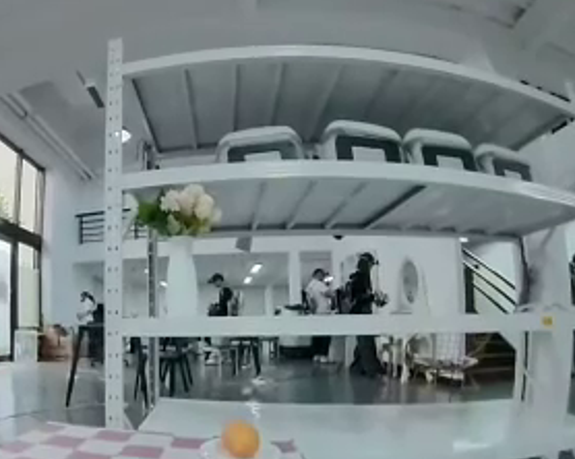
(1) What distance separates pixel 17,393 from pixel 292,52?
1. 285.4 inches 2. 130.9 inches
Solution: 2.
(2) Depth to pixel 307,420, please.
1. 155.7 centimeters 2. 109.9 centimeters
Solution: 2.
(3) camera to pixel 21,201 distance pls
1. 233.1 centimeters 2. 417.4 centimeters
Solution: 2.
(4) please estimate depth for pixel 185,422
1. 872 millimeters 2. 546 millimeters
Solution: 1.
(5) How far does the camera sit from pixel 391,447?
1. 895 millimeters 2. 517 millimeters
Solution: 1.
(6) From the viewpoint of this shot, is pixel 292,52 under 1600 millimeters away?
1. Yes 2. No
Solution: 1.
